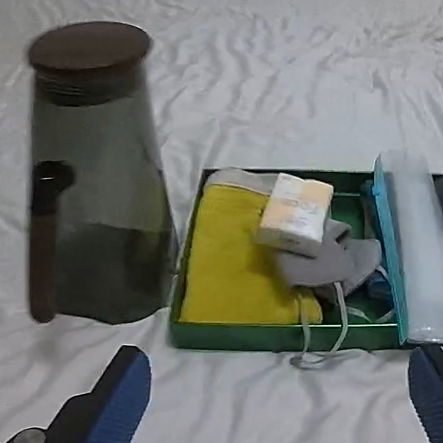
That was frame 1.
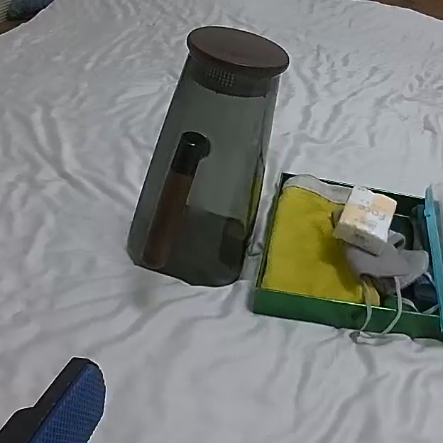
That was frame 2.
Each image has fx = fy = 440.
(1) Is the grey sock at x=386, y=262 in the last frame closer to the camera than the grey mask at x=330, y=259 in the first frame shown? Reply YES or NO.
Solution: NO
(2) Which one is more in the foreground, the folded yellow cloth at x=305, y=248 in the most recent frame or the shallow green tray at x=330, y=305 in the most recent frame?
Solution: shallow green tray
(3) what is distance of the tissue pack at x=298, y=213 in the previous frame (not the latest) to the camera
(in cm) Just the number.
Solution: 34.8
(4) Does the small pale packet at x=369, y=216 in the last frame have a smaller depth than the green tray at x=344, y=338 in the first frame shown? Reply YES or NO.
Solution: NO
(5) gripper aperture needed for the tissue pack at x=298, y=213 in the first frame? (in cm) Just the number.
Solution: 5.0
